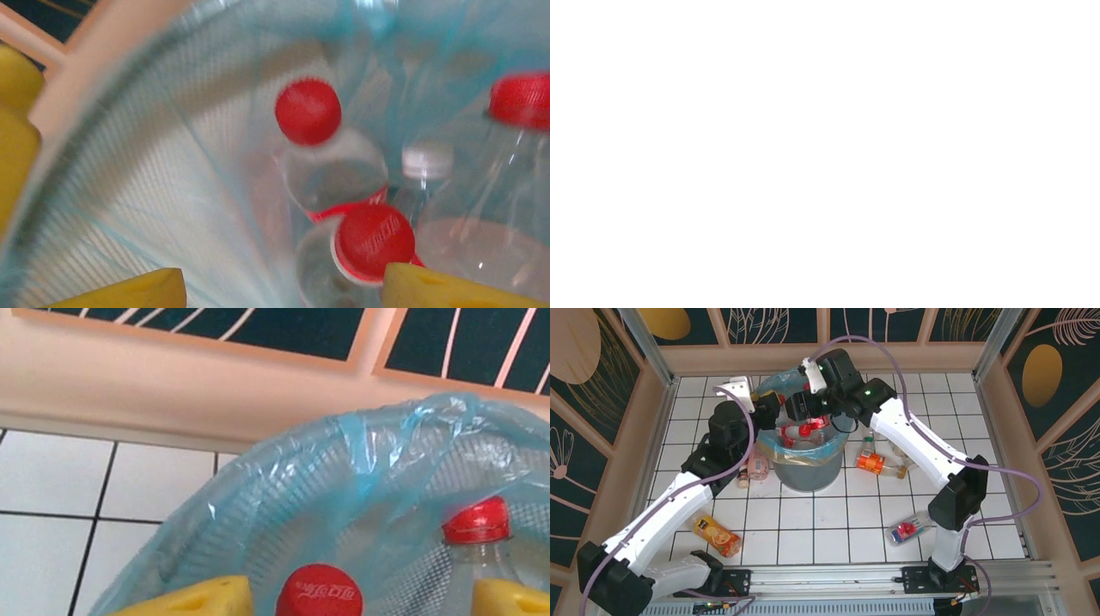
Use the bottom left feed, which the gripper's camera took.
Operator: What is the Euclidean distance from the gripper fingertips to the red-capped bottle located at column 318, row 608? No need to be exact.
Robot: ~10 centimeters
